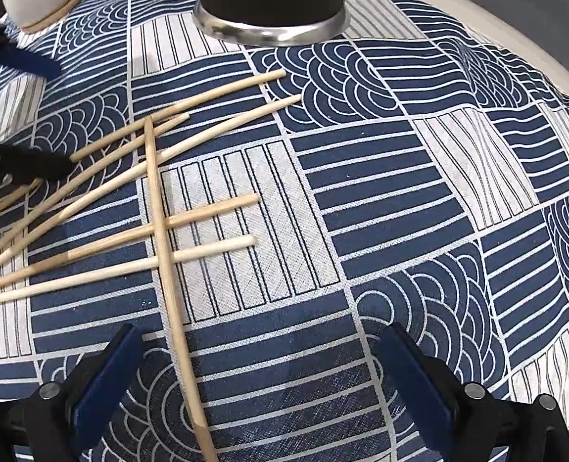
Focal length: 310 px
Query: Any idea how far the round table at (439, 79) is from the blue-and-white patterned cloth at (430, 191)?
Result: Estimated: 3.8 inches.
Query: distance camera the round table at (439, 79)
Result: Approximately 6.8 inches.
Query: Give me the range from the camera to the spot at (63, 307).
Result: Around 4.3 inches.
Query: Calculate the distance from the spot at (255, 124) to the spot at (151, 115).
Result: About 2.1 inches apart.
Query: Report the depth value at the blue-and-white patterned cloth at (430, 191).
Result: The depth is 5.6 inches.
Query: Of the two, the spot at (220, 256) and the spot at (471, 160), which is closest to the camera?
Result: The spot at (220, 256), it seems.
